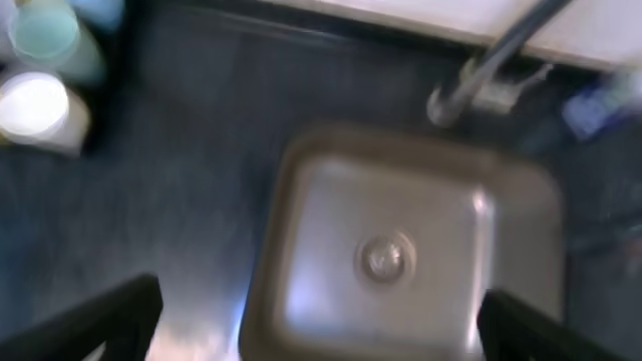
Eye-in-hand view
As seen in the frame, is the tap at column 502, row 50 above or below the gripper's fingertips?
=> Above.
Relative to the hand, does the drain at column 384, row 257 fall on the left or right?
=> Right.
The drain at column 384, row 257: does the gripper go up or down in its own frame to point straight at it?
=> Down.
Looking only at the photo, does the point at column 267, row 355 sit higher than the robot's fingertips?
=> No.
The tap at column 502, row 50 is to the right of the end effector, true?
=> Yes.
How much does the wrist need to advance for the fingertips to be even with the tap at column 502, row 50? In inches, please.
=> 11.3 inches.
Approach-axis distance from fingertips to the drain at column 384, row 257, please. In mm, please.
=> 276 millimetres.
